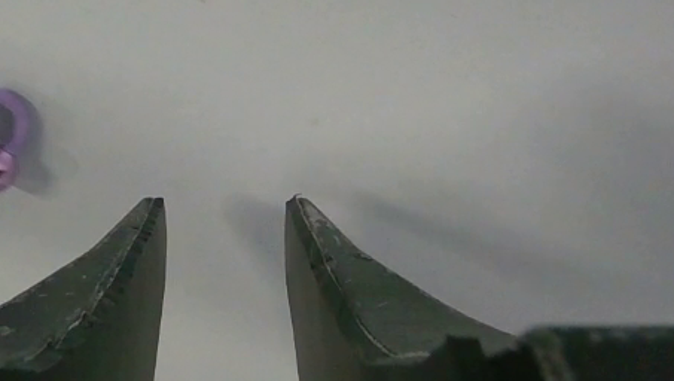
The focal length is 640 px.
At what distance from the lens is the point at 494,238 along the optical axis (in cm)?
20.3

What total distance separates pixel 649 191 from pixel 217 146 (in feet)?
0.404

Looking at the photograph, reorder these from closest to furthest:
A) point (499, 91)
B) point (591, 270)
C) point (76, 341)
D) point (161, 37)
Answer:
point (76, 341) < point (161, 37) < point (499, 91) < point (591, 270)

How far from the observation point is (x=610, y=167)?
0.191m

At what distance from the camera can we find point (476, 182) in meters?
0.188

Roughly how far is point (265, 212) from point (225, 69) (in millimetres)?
47

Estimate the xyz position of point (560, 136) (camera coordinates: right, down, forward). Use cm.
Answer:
(5.8, -1.5, 18.2)

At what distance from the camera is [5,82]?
0.483 ft

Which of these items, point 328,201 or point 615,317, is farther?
point 615,317

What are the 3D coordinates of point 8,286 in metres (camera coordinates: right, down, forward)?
(-0.102, 0.031, 0.188)

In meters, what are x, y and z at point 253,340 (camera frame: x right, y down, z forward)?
(-0.029, 0.050, 0.217)

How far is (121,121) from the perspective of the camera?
0.159m

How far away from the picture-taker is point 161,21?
0.144 m

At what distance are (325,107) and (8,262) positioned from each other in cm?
10.7

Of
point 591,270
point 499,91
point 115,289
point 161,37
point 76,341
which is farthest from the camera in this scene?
point 591,270

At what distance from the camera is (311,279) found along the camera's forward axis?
0.320 feet

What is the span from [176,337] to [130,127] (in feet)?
0.271

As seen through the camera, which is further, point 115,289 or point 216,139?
point 216,139

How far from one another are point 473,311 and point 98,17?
0.492ft

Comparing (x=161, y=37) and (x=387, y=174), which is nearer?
(x=161, y=37)

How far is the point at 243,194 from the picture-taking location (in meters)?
0.179

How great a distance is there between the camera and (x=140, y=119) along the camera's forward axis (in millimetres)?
159

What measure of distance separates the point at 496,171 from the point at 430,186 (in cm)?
1.8
